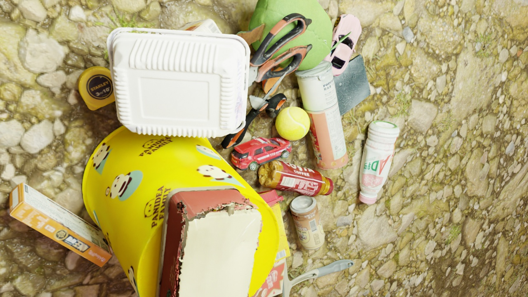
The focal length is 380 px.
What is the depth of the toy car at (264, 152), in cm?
71.3
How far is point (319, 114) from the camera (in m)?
0.72
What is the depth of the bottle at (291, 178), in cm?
78.1
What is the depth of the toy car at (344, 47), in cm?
73.8
